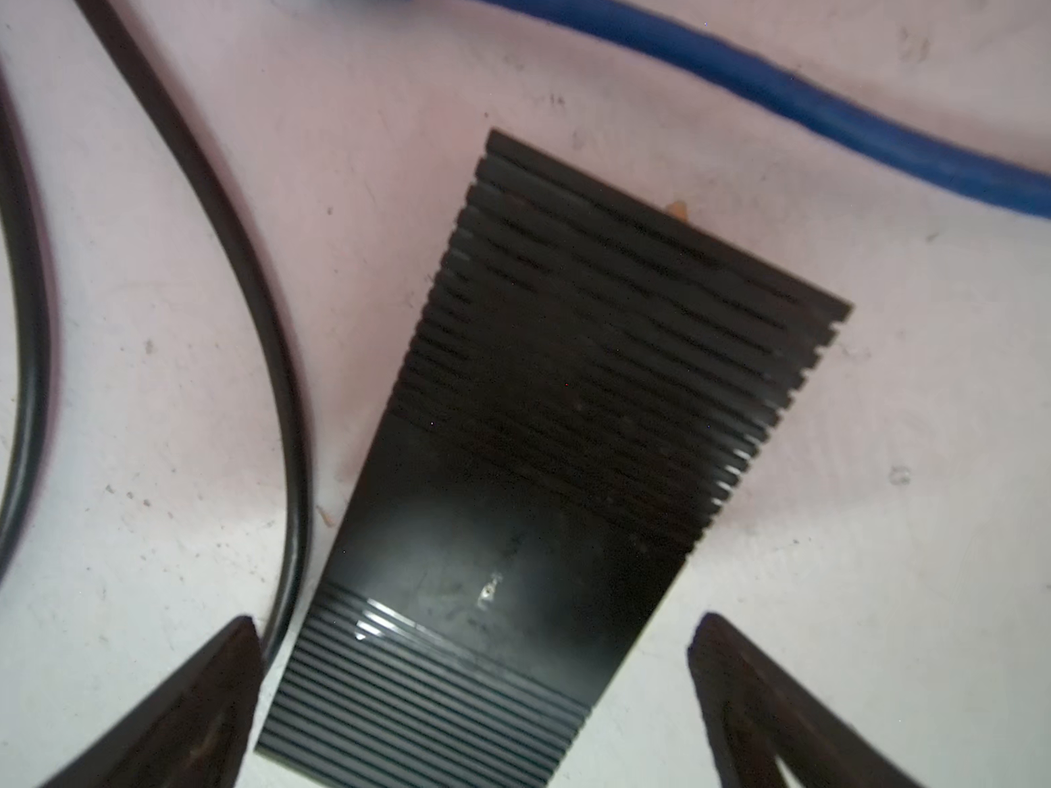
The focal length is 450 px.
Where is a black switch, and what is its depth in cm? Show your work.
Position in the image: (547, 435)
Opposite edges: (374, 440), (672, 581)
Span in the image = √((672 - 374)² + (581 - 440)²) = 330 px
Real span ≈ 6.6 cm
Distance = focal length × real span / span in the image = 450 × 6.6 / 330 = 9.0 cm
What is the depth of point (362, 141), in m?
0.10
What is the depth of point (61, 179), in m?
0.11
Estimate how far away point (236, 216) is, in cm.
10.7
